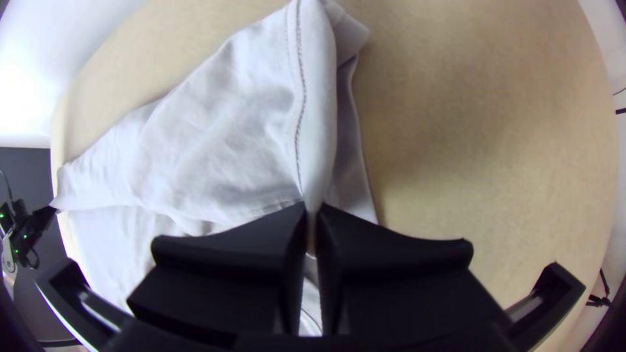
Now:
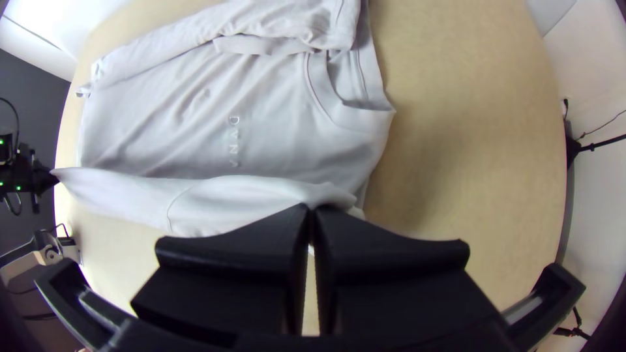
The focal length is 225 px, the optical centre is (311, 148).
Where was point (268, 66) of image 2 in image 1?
hidden
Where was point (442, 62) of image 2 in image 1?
[501, 198]
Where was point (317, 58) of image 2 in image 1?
hidden
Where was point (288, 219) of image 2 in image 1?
on the gripper
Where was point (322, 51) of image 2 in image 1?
hidden
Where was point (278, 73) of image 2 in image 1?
hidden
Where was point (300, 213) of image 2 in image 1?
on the gripper
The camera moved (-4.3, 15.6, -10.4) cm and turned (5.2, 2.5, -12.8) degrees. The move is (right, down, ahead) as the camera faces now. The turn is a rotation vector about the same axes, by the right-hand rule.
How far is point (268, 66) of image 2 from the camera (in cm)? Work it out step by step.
Match in image 1: hidden, so can't triangulate
Estimated depth ≈ 21.6 cm
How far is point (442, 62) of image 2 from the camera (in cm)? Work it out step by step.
Match in image 1: (501, 198)
Lens distortion: too large to triangulate
Estimated depth ≈ 20.0 cm
